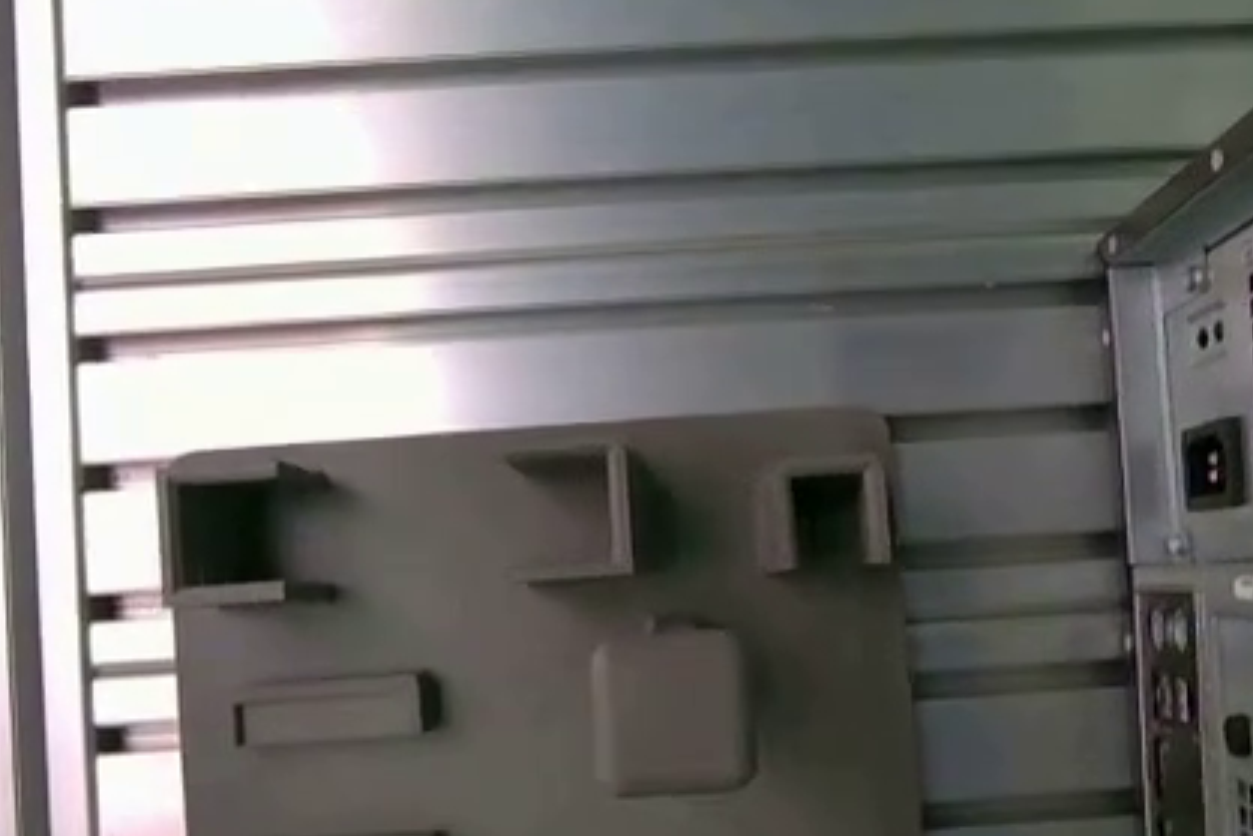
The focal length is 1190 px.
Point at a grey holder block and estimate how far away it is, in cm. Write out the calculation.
Location: (822, 507)
Opposite edges: (759, 519), (888, 508)
Size in the image = √((888 - 759)² + (519 - 508)²) = 129 px
Physical size ≈ 3.5 cm
Distance from the camera = focal length × physical size / size in the image = 1190 × 3.5 / 129 = 32.3 cm
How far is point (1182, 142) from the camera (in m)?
0.368
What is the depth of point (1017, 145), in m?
0.366
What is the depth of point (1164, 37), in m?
0.369
